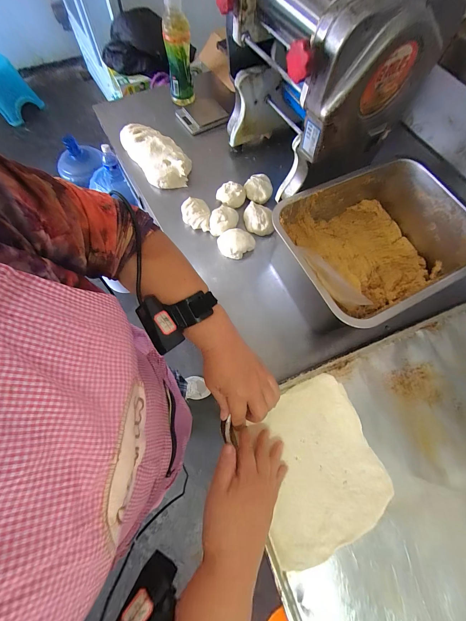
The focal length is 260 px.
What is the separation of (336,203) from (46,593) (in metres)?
0.652

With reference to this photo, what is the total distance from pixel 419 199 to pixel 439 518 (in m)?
0.557

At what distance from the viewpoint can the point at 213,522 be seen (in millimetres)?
263

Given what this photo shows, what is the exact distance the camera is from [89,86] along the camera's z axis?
63.37 inches

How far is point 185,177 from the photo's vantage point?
62.1 cm

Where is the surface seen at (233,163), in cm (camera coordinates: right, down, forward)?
(0.0, -40.4, 68.6)

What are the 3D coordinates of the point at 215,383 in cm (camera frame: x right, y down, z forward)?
(-2.4, 9.6, 34.5)

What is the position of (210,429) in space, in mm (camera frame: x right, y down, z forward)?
(-107, 551, 1219)

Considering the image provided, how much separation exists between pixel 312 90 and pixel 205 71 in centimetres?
64.5

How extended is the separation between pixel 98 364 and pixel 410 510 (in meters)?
0.456

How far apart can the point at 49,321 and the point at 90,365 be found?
0.050m

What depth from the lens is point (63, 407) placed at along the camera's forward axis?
0.610 feet

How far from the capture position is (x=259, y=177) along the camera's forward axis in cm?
63.6

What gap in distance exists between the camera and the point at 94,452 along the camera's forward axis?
0.198 metres

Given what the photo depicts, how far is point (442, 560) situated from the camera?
1.190 feet

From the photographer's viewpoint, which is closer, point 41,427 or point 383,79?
point 41,427

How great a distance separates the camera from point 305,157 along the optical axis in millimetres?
484

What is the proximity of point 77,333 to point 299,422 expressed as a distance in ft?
1.060

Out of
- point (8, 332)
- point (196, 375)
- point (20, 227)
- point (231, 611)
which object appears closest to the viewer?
point (8, 332)

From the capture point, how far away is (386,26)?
1.075ft

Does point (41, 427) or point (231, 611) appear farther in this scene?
point (231, 611)

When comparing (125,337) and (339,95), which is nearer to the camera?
(125,337)

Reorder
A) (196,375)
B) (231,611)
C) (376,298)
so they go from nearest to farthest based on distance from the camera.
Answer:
(231,611), (376,298), (196,375)
